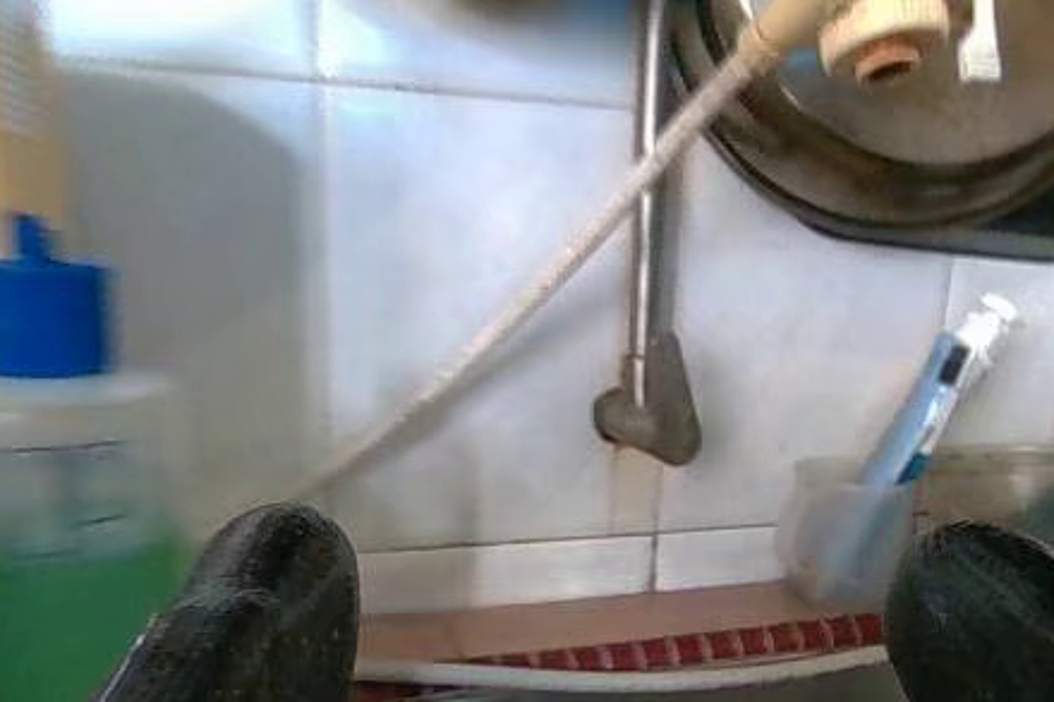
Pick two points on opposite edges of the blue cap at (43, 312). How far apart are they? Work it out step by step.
Physical span: about 3.7 cm
Edges: (41, 223), (45, 376)
Span in the image = sqrt((45 - 41)^2 + (376 - 223)^2) = 153 px
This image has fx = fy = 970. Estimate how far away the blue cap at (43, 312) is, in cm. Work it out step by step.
Depth = focal length * physical span / span in the image = 970 * 3.7 / 153 = 23.5 cm
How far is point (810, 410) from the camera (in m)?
0.59
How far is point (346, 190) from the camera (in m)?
0.47
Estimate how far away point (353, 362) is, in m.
0.49
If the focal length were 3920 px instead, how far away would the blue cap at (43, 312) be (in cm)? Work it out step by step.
Depth = focal length * physical span / span in the image = 3920 * 3.7 / 153 = 94.8 cm
